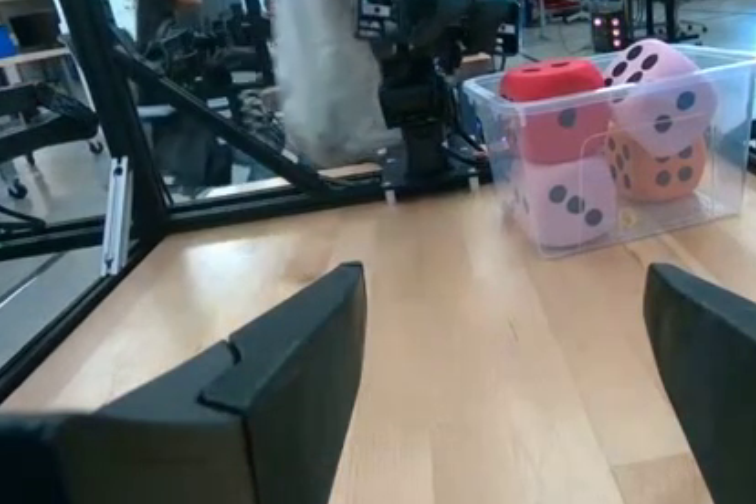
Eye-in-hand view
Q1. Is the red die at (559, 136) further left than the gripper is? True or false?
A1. false

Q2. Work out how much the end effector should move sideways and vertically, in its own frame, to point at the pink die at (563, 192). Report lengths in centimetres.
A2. It's 8.4cm to the right and 13.5cm down in the gripper's frame.

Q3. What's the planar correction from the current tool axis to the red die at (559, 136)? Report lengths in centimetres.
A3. The alignment correction needed for the red die at (559, 136) in gripper coordinates is 7.6cm to the right and 8.0cm down.

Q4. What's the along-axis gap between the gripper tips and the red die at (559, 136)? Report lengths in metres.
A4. Roughly 0.389m ahead of the tips.

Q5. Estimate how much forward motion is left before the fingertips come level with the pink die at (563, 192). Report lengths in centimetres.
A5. About 40.0cm, forward only.

